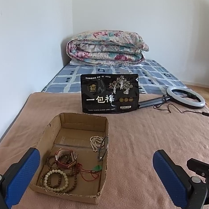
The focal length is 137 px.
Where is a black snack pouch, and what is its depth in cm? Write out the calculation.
Position in the image: (109, 95)
Edge pixels: (81, 93), (139, 93)
Apparent size = 139 − 81 = 58 px
Real size ≈ 23.3 cm
Depth = focal length × real size ÷ apparent size = 137 × 23.3 ÷ 58 = 55.0 cm
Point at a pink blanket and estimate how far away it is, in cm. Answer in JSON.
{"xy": [139, 204], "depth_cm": 24.5}
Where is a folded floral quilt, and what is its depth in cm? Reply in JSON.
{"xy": [107, 47], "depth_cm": 112.5}
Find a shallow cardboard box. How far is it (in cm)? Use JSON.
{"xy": [80, 197], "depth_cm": 22.1}
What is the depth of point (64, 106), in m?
0.591
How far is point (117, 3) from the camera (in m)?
1.239
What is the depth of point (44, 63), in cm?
80.1
